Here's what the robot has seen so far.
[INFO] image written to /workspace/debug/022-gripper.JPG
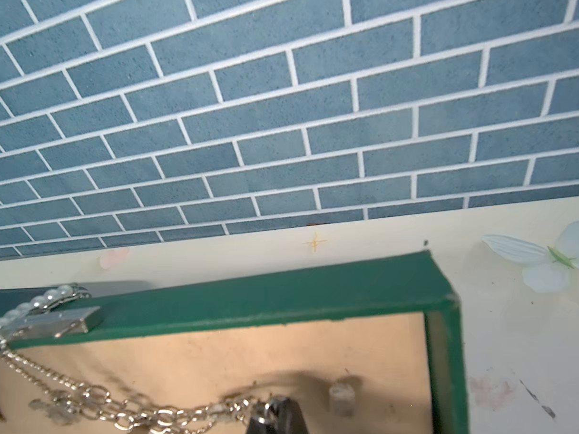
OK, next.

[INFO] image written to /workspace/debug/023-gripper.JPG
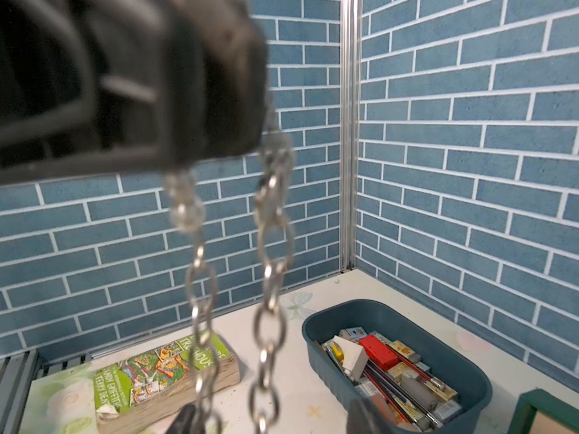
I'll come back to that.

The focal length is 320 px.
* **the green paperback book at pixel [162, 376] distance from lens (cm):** 45.7
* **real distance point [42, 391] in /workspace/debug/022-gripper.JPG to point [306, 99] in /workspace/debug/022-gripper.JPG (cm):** 34.1
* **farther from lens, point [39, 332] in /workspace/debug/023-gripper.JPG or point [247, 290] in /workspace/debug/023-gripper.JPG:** point [247, 290] in /workspace/debug/023-gripper.JPG
